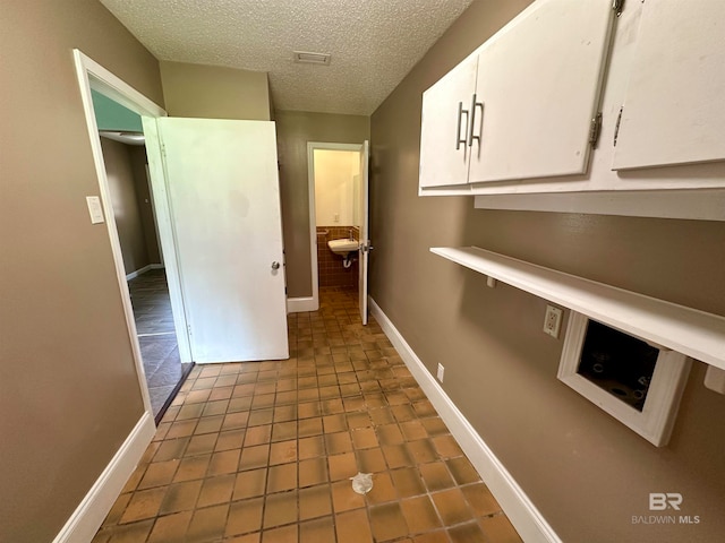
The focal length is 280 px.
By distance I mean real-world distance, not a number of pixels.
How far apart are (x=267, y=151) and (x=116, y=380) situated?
5.69 feet

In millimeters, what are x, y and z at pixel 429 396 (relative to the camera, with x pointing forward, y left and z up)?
(2041, -492, -913)

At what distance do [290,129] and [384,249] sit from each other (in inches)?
68.6

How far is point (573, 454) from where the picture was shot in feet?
3.25

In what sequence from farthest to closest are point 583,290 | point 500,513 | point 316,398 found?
point 316,398
point 500,513
point 583,290

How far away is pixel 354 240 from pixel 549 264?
338cm

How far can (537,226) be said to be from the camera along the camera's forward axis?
1107 mm

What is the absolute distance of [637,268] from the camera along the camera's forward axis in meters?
0.78

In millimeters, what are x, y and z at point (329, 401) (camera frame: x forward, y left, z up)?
(2041, 244, -946)

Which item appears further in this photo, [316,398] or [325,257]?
[325,257]

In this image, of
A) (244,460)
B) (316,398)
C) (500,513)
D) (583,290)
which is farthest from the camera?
(316,398)

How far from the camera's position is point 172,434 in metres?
1.74

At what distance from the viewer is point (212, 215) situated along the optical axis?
2201 mm

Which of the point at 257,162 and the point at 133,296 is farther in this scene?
the point at 133,296

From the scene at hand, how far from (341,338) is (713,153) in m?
2.80

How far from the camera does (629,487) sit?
82 cm

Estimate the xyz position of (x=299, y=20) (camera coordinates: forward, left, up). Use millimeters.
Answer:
(1594, 358, 1429)

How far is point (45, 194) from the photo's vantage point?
1.08 m

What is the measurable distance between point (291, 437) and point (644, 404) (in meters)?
1.68

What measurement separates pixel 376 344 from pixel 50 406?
224 cm

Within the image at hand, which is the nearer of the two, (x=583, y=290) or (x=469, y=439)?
(x=583, y=290)

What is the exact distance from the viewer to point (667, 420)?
71 centimetres

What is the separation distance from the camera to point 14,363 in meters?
0.94
